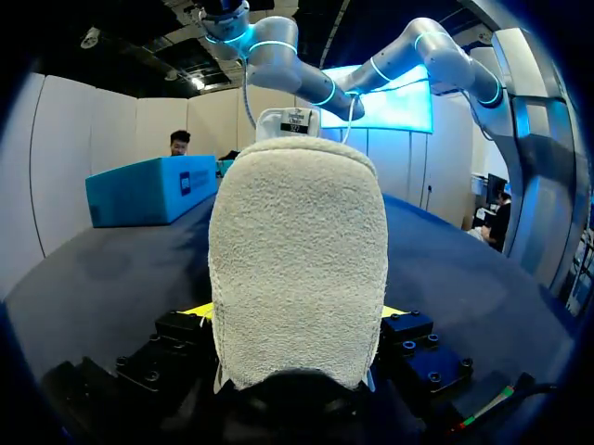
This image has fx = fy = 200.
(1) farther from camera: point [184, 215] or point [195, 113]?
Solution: Point [195, 113].
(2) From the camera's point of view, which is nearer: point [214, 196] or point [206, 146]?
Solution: Point [214, 196].
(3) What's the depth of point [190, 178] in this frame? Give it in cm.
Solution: 45.0 centimeters.
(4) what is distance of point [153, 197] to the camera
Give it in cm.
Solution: 32.3 centimeters.
